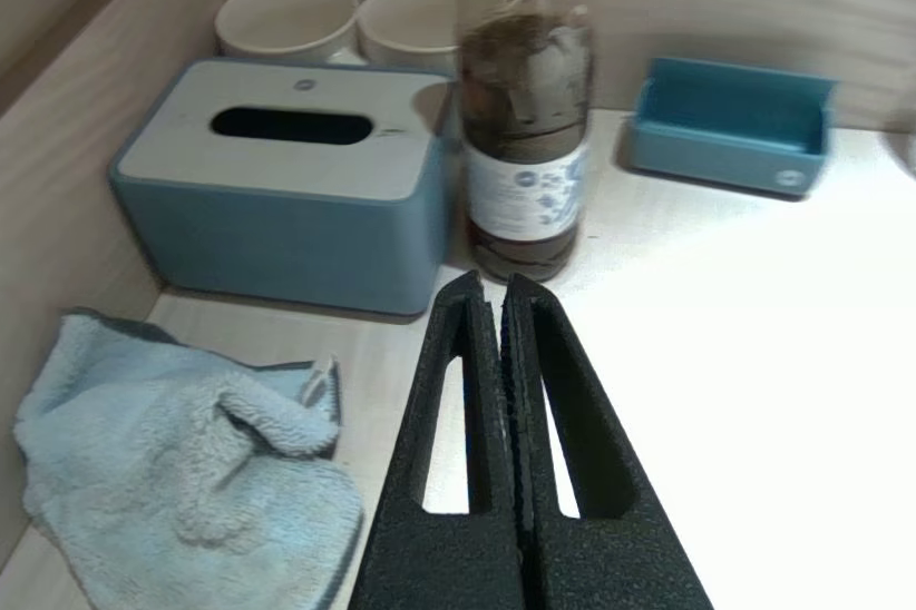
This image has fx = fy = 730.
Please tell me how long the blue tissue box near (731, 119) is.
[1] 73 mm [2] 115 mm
2
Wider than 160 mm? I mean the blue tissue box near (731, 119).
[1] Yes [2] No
2
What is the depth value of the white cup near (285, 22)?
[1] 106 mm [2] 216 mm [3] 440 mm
3
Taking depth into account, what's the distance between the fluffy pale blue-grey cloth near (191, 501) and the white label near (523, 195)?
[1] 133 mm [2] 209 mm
2
